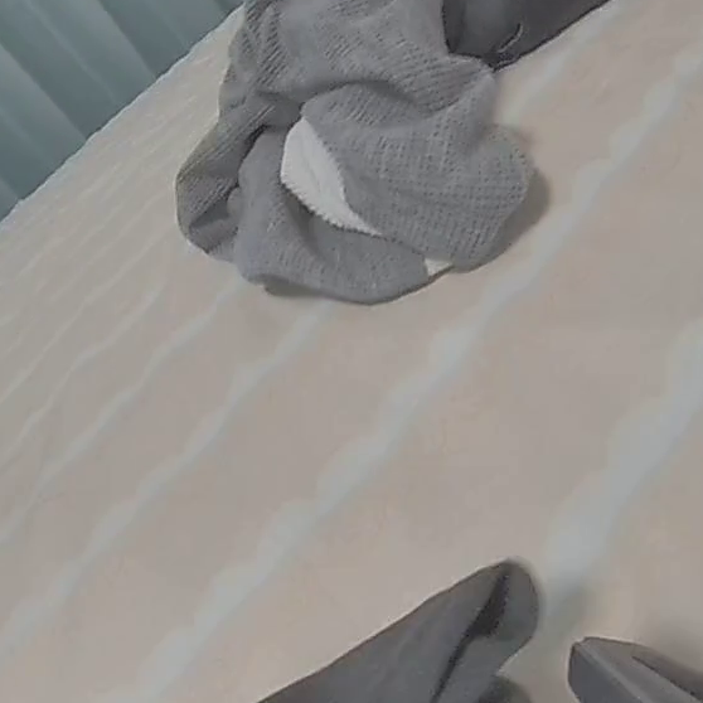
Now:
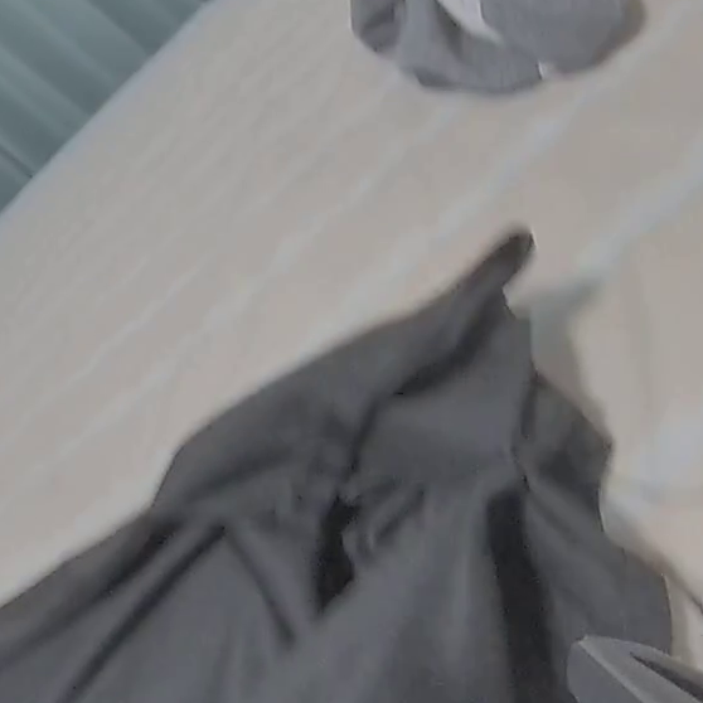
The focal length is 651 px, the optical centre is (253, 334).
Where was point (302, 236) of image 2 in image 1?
[131, 501]
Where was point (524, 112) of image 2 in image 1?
[417, 324]
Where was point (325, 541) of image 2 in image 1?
out of view
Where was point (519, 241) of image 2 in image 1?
[508, 576]
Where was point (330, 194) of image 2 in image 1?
[164, 441]
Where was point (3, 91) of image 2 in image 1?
out of view
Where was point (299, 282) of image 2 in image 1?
[131, 574]
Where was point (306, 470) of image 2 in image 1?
out of view
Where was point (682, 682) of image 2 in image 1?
on the gripper
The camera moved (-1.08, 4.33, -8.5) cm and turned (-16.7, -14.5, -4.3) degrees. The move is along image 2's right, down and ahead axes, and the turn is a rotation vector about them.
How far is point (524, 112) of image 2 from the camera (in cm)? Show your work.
Same point in image 1: (417, 324)
Lens distortion: too large to triangulate
Depth by eye ≈ 28.6 cm
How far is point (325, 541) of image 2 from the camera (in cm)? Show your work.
Same point in image 1: out of view, so can't triangulate
Depth by eye ≈ 21.6 cm
